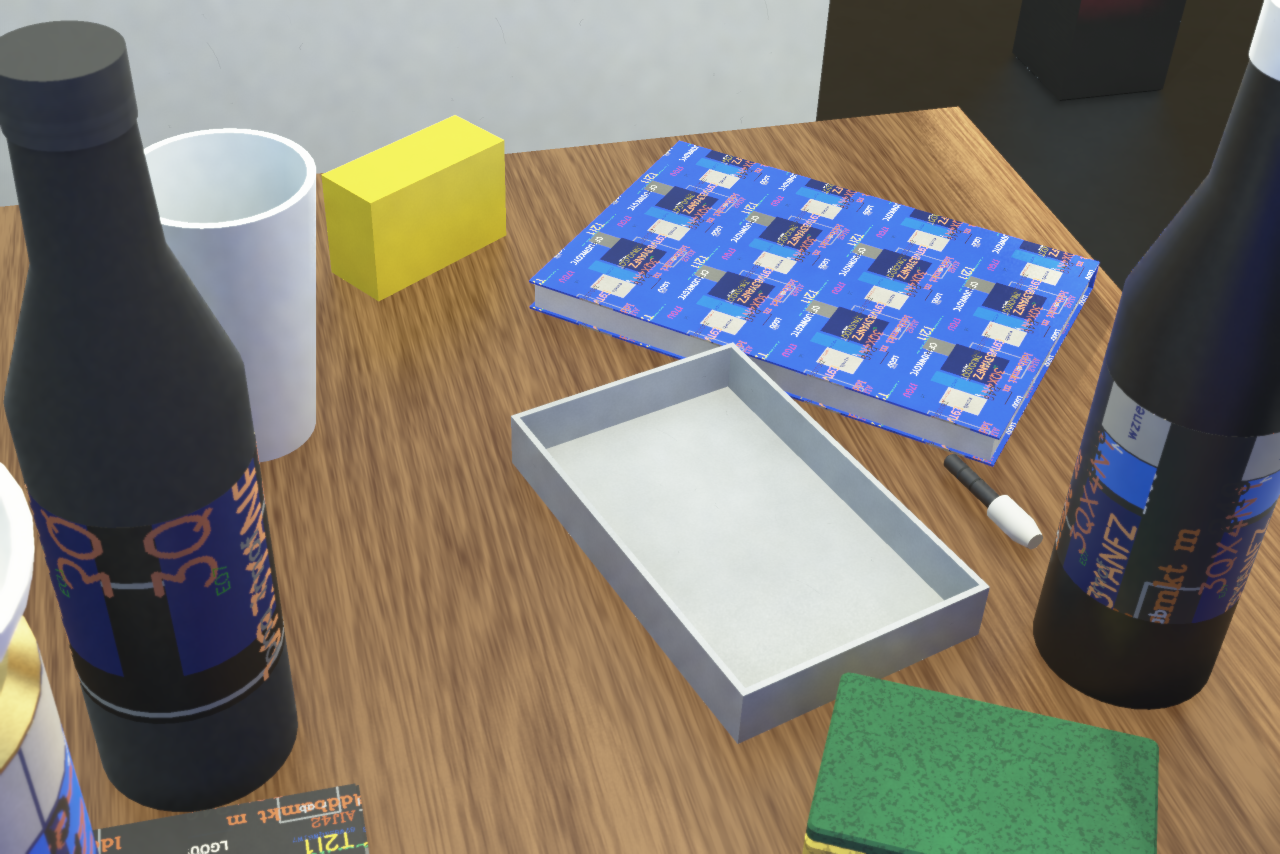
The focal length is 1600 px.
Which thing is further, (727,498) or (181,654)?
(727,498)

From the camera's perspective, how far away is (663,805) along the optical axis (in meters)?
0.485

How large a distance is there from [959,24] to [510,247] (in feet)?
7.239

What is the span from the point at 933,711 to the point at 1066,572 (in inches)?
2.73

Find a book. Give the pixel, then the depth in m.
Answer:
(826, 295), 0.675 m

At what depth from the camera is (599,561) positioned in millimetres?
559

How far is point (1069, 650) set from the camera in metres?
0.521

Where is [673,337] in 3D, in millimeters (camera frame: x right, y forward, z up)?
(14, 657, 37)

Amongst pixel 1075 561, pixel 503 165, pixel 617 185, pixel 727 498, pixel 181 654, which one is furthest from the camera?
pixel 617 185

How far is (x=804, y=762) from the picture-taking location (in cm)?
49.9

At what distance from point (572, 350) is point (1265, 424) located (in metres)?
0.298

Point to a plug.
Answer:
(997, 505)

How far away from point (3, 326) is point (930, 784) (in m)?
0.427

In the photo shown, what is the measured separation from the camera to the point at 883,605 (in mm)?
549

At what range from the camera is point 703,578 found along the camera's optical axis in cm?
55.7

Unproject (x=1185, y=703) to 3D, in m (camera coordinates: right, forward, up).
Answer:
(0.178, 0.524, -0.090)

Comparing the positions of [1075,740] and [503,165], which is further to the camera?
[503,165]

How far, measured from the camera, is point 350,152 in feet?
3.283

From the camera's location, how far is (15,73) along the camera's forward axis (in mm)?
345
